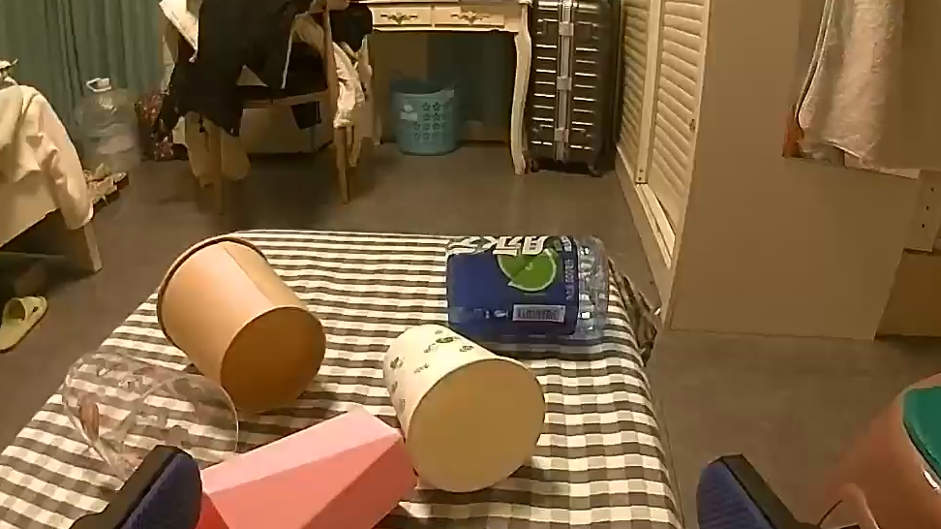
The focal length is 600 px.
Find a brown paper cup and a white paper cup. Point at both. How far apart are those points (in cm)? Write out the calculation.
Brown paper cup: pixel (223, 306), depth ~ 32.5 cm
White paper cup: pixel (470, 407), depth ~ 27.4 cm
Difference across the image ~ 14.7 cm
Depth difference = 32.5 - 27.4 = 5.1 cm
Total distance = sqrt(difference across the image**2 + depth difference**2) = sqrt(14.7**2 + 5.1**2) = 15.6 cm
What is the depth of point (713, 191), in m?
1.19
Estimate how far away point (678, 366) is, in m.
1.22
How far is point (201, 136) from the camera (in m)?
1.97
